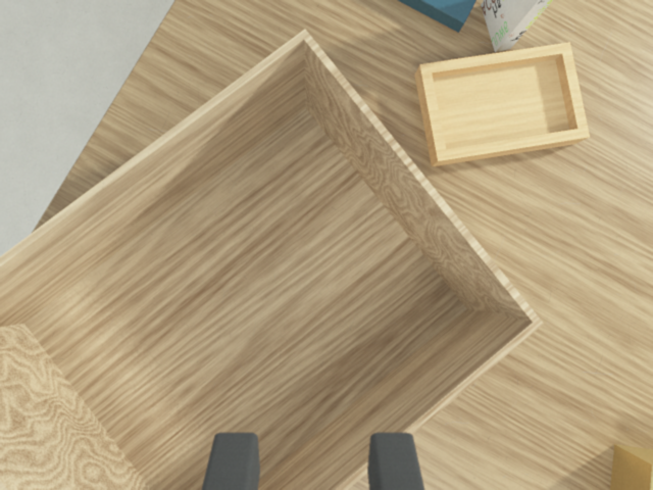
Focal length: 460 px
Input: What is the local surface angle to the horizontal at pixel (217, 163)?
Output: 90°
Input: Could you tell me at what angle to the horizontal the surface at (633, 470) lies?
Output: 90°
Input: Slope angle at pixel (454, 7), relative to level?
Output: 0°
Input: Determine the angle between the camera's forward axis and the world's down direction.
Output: 5°
